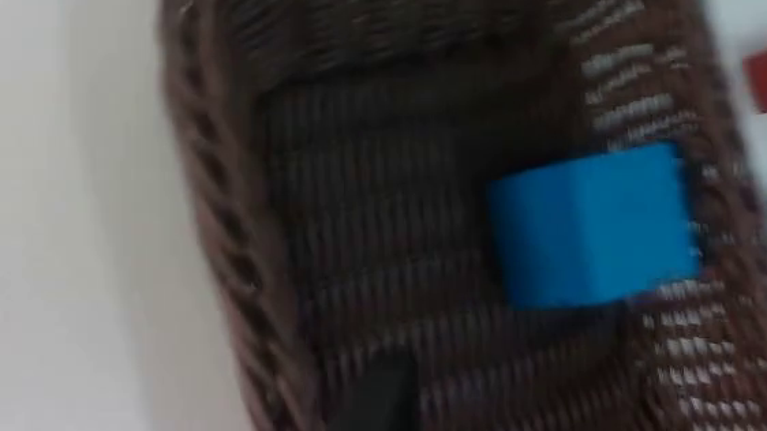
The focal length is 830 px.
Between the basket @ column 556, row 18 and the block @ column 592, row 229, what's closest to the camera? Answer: block
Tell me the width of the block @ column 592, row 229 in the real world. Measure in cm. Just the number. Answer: 4.7
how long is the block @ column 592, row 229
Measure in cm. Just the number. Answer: 6.8
